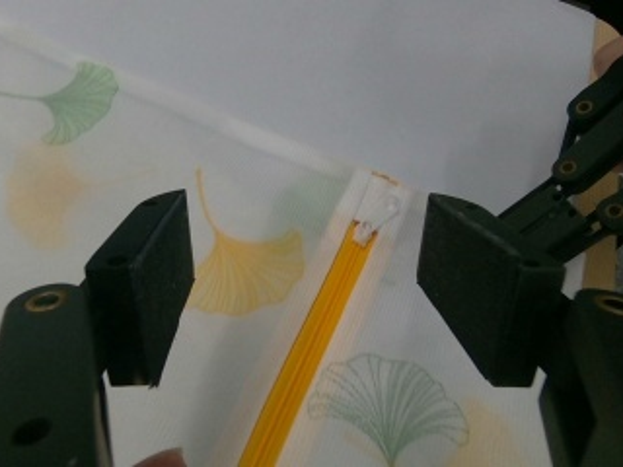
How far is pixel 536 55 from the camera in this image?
274mm

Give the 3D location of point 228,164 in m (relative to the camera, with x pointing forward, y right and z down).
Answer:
(0.184, -0.037, -0.031)

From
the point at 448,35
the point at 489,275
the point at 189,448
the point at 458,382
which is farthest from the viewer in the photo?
the point at 448,35

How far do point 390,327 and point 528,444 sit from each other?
0.192 ft

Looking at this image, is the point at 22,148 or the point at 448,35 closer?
the point at 22,148

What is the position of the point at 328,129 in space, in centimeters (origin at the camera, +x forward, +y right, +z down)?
(20.9, 0.8, -5.1)

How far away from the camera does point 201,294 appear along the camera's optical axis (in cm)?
15.1

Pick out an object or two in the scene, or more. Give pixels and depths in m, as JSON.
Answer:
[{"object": "orange zipper", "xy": [314, 341], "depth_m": 0.151}]

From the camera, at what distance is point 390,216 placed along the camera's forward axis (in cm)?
18.4

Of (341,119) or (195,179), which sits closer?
(195,179)

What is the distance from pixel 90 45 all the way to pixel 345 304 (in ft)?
0.609

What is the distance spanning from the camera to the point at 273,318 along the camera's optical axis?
0.152 metres

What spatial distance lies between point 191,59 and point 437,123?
13.4 centimetres

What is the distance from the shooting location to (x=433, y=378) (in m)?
0.153

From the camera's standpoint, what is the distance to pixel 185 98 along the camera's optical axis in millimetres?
202

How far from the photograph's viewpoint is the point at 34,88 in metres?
0.188

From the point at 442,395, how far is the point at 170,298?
10.8 centimetres

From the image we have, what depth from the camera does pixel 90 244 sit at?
0.504 ft
